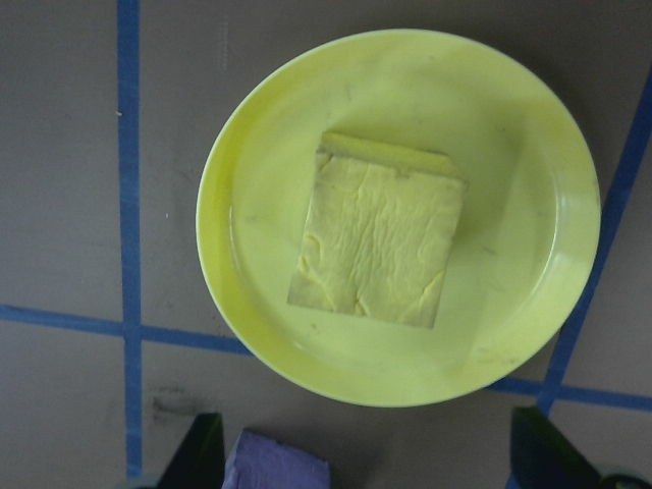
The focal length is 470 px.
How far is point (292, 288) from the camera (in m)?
0.184
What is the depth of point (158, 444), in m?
0.294
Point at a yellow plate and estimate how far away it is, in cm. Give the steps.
Position in the image: (418, 89)
Endpoints: (197, 218), (598, 218)
Apparent size = 598 − 197 = 401 px
Actual size ≈ 18.5 cm
Depth = focal length × actual size / apparent size = 470 × 18.5 / 401 = 21.7 cm
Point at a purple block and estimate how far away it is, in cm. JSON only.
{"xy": [261, 463], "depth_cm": 26.9}
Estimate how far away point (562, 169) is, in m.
0.212
